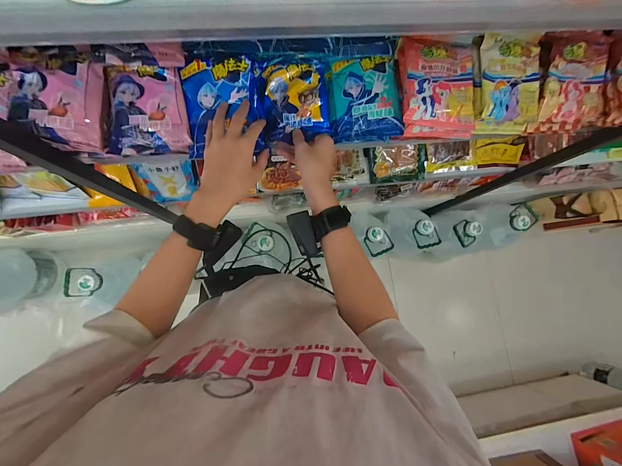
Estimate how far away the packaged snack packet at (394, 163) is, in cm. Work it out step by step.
Endpoints: (368, 165), (426, 161)
Real size ≈ 18.0 cm
Apparent size = sqrt((426 - 368)^2 + (165 - 161)^2) = 58 px
Focal length ≈ 290 px
Distance from the camera = focal length * real size / apparent size = 290 * 18.0 / 58 = 90.0 cm
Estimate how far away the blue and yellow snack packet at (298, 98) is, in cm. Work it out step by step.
Endpoints: (290, 59), (290, 144)
Real size ≈ 15.8 cm
Apparent size = 144 - 59 = 85 px
Distance from the camera = focal length * real size / apparent size = 290 * 15.8 / 85 = 53.9 cm
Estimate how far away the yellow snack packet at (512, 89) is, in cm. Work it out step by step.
Endpoints: (512, 33), (506, 135)
Real size ≈ 19.3 cm
Apparent size = sqrt((512 - 506)^2 + (135 - 33)^2) = 102 px
Distance from the camera = focal length * real size / apparent size = 290 * 19.3 / 102 = 54.9 cm
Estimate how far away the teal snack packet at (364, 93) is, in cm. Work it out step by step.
Endpoints: (365, 56), (364, 141)
Real size ≈ 16.3 cm
Apparent size = sqrt((365 - 364)^2 + (141 - 56)^2) = 85 px
Distance from the camera = focal length * real size / apparent size = 290 * 16.3 / 85 = 55.6 cm
